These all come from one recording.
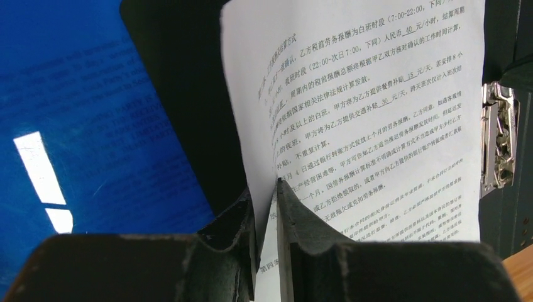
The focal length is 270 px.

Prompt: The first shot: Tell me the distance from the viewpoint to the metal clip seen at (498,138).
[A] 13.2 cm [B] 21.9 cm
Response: [B]

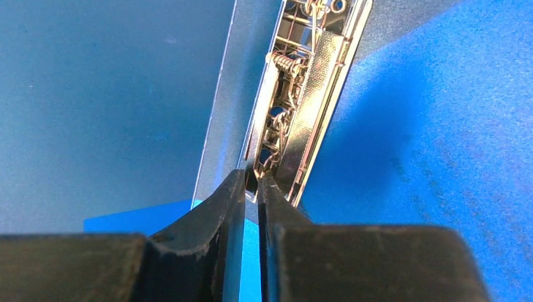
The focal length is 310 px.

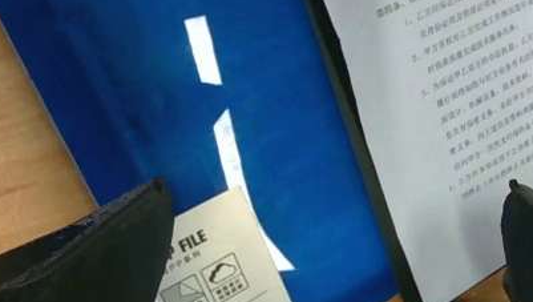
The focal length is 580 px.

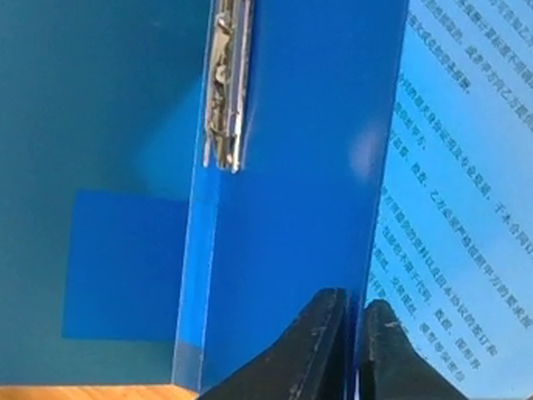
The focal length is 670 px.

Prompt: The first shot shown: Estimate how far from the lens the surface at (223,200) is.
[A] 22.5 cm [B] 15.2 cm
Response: [B]

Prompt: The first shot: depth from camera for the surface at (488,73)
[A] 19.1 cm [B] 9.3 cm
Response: [A]

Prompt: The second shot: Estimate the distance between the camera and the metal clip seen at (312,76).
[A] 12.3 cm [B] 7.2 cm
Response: [A]

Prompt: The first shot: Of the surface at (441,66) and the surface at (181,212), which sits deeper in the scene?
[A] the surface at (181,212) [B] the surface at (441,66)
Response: [B]

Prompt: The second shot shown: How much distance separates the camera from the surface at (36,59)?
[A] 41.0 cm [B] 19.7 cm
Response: [B]

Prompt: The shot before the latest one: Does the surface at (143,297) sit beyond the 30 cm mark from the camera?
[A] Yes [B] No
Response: [B]

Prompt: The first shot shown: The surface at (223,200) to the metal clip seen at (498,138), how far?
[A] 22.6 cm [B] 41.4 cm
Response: [A]

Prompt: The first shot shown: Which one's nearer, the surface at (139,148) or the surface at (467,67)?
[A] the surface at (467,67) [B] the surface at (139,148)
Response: [B]

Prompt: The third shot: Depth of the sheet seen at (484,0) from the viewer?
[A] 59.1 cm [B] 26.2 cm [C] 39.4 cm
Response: [B]

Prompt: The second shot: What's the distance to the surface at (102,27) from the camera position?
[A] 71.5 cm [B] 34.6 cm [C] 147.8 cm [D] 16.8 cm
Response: [D]

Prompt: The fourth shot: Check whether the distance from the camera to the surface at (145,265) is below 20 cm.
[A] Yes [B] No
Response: [B]

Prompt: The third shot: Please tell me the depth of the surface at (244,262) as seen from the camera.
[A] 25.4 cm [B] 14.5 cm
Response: [A]

